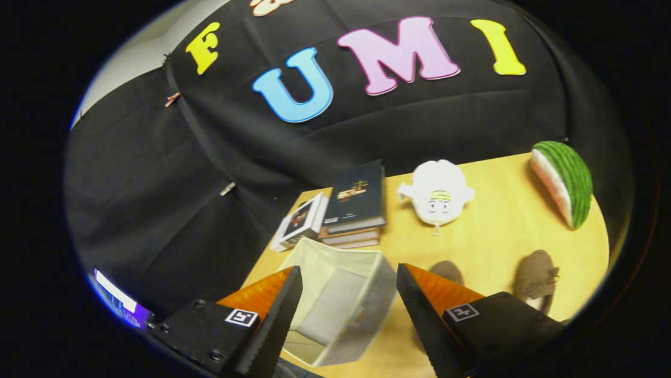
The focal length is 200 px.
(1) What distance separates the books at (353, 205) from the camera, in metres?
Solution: The camera is 0.487 metres from the books at (353, 205).
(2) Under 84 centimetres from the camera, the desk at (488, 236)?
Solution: yes
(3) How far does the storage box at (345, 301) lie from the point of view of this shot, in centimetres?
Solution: The camera is 39.3 centimetres from the storage box at (345, 301).
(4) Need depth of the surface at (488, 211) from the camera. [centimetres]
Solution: Looks like 38.4 centimetres.
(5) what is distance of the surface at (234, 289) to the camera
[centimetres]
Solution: That's 84.4 centimetres.
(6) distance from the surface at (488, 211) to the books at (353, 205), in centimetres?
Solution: Looks like 35.8 centimetres.
